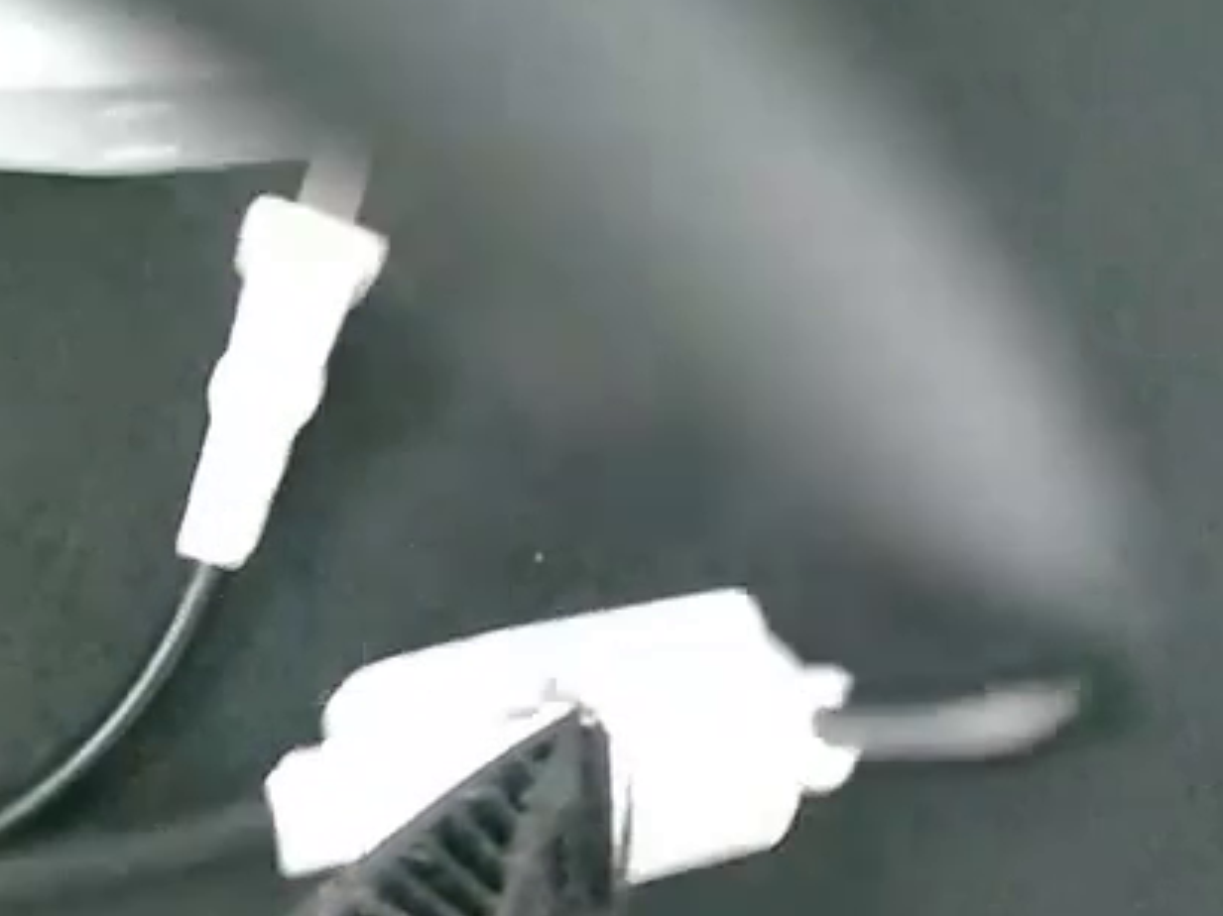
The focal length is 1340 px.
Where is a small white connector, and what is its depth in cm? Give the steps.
Position in the image: (275, 373)
Opposite edges: (176, 544), (326, 211)
Span in the image = sqrt((326 - 176)^2 + (544 - 211)^2) = 365 px
Physical span ≈ 4.4 cm
Depth = focal length * physical span / span in the image = 1340 * 4.4 / 365 = 16.2 cm
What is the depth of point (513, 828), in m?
0.11
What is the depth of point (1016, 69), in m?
0.20
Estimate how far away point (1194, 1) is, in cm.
21.9
